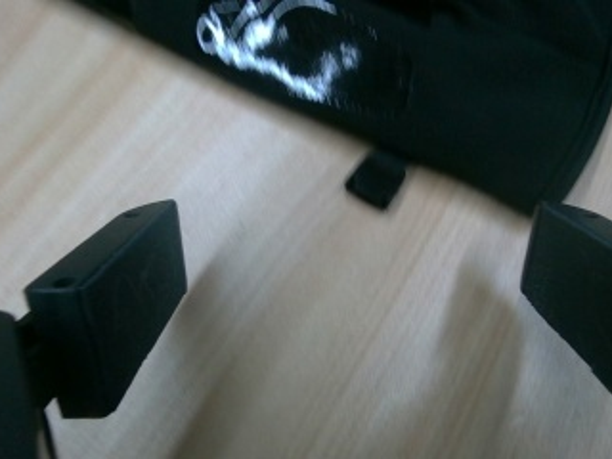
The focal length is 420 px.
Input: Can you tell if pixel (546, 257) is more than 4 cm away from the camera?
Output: yep
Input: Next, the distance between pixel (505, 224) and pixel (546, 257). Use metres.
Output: approximately 0.030 m
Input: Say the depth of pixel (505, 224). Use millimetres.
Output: approximately 112 mm
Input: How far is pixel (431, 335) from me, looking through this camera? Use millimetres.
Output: approximately 101 mm
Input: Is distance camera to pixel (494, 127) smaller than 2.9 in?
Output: nope
